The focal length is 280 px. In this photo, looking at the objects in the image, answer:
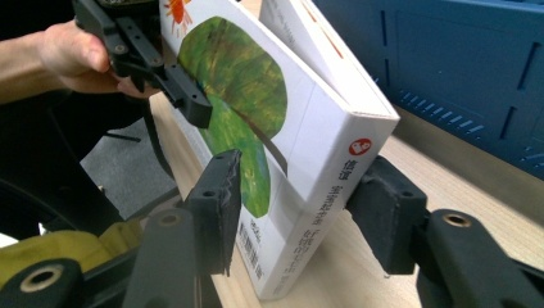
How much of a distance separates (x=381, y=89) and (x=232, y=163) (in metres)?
0.173

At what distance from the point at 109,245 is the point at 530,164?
14.47 inches

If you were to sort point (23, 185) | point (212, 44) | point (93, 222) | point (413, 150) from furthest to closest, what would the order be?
point (93, 222) → point (23, 185) → point (413, 150) → point (212, 44)

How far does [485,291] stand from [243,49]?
0.120m

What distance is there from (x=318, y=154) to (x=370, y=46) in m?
0.155

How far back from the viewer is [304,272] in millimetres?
165

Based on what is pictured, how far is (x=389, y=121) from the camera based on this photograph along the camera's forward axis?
74 millimetres

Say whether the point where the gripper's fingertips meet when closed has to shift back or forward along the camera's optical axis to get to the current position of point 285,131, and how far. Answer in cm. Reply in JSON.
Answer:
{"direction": "back", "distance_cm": 1.8}

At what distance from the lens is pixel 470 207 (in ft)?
0.504

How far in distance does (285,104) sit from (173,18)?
144 millimetres

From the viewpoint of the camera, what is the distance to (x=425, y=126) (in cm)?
19.8

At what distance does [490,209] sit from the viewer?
14.9 centimetres

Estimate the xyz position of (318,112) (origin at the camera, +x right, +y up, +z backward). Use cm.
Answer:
(1.3, 1.2, -7.8)

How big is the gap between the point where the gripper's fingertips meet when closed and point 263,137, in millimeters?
23

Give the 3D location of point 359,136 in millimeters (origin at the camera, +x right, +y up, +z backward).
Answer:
(23, 5, -74)

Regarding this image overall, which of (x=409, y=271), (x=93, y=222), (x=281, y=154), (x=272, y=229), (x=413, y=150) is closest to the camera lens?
(x=409, y=271)

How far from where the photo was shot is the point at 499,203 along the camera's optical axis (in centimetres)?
15.0

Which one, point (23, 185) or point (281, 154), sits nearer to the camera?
point (281, 154)

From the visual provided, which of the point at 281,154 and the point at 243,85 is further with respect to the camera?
the point at 243,85

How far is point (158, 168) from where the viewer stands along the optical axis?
156.9 cm

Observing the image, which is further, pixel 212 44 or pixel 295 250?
pixel 212 44

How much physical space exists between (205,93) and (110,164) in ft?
6.165

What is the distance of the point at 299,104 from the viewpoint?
8.6 centimetres

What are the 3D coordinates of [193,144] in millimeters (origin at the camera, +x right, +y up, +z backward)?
(-64, 8, -226)

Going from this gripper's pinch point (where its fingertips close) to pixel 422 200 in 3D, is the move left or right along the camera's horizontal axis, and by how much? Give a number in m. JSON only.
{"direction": "right", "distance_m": 0.029}

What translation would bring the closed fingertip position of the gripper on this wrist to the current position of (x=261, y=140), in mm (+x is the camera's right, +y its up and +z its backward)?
(-14, 13, -16)

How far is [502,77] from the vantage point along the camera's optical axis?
0.134 metres
